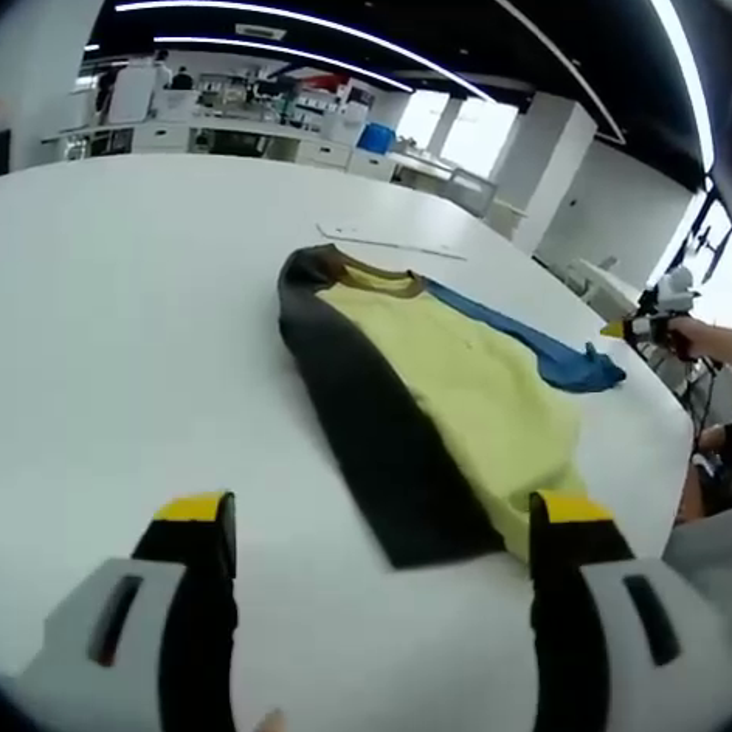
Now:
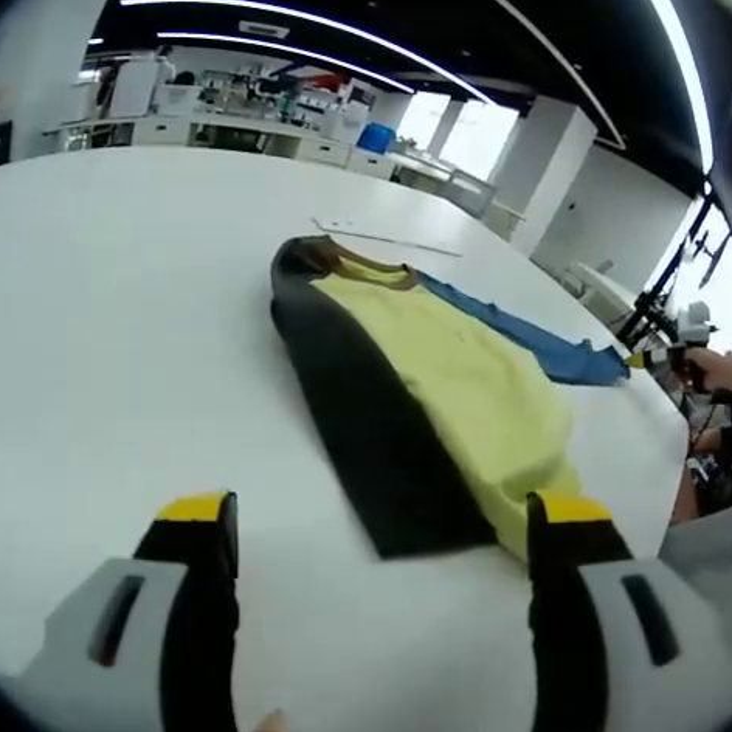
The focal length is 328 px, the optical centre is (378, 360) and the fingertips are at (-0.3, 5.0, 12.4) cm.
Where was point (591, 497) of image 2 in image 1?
[595, 500]
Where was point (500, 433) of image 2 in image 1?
[507, 443]
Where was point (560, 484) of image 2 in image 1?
[565, 490]
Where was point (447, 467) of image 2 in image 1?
[455, 478]
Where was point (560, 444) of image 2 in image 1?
[567, 454]
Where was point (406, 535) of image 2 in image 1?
[417, 546]
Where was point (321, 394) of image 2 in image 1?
[330, 407]
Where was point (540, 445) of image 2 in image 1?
[547, 455]
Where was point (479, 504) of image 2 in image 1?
[488, 514]
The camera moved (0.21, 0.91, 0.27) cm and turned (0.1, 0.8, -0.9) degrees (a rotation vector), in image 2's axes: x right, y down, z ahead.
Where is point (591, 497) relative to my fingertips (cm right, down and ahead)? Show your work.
Same point in image 1: (595, 500)
Lens distortion: too large to triangulate
Depth ≈ 23.4 cm
Right of the camera ≈ 19.6 cm
Down from the camera ≈ 12.6 cm
Offset = (right, down, depth) − fingertips = (19.6, 12.6, 23.4) − (-0.3, 5.0, 12.4) = (19.9, 7.6, 11.0) cm
Between the fingers? no
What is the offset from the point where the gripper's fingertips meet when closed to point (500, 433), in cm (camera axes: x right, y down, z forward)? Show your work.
Same point in image 1: (507, 443)
Lens distortion: too large to triangulate
Depth ≈ 19.7 cm
Right of the camera ≈ 7.9 cm
Down from the camera ≈ 4.7 cm
Offset = (right, down, depth) − fingertips = (7.9, 4.7, 19.7) − (-0.3, 5.0, 12.4) = (8.2, -0.3, 7.3) cm
Between the fingers? no
